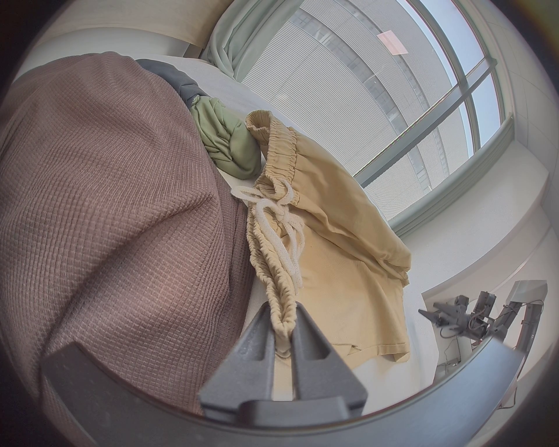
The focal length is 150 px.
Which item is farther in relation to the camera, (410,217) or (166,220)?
(410,217)

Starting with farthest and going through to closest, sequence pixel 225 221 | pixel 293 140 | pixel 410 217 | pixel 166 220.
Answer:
pixel 410 217, pixel 293 140, pixel 225 221, pixel 166 220

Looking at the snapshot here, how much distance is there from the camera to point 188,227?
74 millimetres

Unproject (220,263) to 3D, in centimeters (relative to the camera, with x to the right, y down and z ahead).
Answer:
(-3.4, 2.4, 8.4)

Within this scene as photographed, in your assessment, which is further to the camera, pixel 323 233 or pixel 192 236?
pixel 323 233

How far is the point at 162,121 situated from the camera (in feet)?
0.28

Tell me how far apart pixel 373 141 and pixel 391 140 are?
198mm

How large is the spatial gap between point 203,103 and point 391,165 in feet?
5.00

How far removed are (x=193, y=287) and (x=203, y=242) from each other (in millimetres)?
25

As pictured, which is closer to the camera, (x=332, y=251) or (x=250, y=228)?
(x=250, y=228)

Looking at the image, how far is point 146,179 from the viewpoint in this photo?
6.0 centimetres

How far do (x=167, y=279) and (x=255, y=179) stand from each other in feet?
0.53

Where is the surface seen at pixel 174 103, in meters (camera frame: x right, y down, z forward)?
(-0.100, -0.114, 0.101)

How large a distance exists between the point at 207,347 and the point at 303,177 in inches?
6.07

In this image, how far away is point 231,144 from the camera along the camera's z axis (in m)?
0.16

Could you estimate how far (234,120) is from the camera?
15.9cm

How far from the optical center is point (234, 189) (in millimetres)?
137

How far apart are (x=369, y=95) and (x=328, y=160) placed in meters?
1.30

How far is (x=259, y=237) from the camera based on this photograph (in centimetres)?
10.2

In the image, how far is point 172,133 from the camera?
0.09 meters

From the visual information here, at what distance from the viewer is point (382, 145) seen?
1.12 metres

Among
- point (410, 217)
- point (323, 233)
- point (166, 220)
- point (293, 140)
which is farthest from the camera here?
point (410, 217)

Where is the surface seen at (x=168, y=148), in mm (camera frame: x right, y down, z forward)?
(-75, -51, 82)
